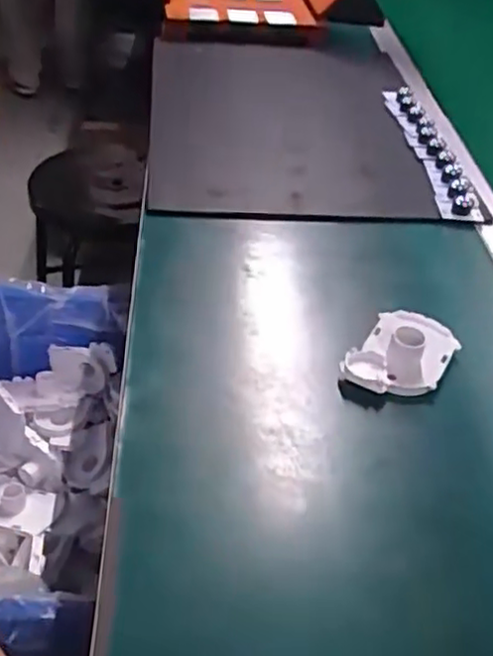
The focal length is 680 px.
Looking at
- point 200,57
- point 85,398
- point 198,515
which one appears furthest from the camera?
point 200,57

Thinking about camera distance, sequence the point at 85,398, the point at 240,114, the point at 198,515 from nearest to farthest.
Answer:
the point at 198,515 < the point at 85,398 < the point at 240,114

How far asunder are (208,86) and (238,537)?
83.7 centimetres

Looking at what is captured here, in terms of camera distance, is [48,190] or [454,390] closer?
[454,390]

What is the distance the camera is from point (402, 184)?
819 millimetres

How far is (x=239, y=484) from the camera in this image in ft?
1.469

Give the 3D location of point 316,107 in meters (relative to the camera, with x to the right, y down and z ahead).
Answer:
(0.109, -0.340, 1.062)

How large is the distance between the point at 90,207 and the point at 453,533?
865 millimetres

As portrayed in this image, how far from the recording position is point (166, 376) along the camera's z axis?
516 mm

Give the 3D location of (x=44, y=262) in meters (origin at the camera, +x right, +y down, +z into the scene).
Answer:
(-0.422, -0.137, 1.419)

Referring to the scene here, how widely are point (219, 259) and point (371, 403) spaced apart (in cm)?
20.8

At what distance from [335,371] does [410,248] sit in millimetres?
188

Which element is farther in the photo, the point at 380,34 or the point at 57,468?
the point at 380,34

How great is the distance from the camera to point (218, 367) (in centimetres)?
52.8

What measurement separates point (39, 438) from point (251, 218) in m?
0.365

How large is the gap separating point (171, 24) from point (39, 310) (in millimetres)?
475

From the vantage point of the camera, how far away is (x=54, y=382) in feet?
2.790

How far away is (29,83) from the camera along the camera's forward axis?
237.9cm

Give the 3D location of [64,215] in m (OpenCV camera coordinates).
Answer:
(-0.309, -0.191, 1.163)

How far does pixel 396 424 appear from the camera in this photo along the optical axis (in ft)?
1.648

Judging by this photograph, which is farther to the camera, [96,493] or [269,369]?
[96,493]

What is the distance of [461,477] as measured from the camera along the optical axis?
49.1 cm

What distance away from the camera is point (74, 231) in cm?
118.1
